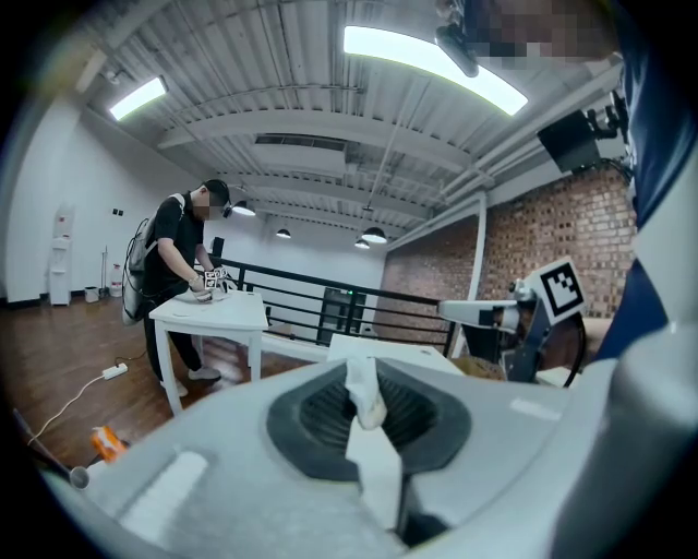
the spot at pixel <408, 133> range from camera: 4.7 feet
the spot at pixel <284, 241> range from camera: 16.6 feet
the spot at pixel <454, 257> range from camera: 8.1 feet
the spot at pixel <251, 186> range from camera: 9.7 feet
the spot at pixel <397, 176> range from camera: 7.3 feet
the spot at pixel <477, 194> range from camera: 5.7 feet
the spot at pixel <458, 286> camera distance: 7.4 feet
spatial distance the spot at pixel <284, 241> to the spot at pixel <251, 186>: 7.4 feet
